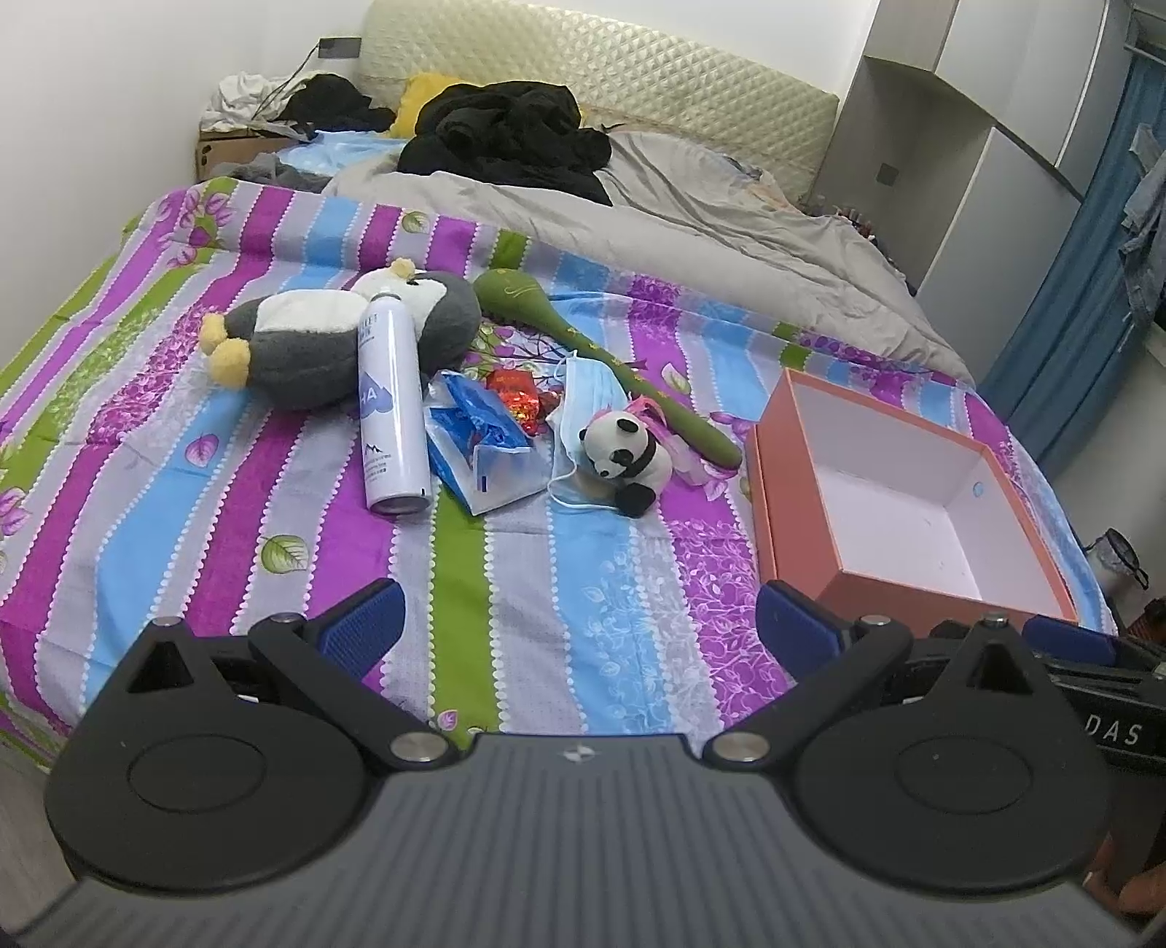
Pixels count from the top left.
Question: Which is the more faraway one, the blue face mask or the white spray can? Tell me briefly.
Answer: Farther: the blue face mask

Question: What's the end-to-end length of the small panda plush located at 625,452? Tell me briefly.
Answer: Around 10.1 centimeters long.

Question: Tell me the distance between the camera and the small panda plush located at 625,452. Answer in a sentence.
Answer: That's 49.4 centimeters.

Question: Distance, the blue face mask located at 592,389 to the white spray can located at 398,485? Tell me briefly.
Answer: approx 25.6 centimeters

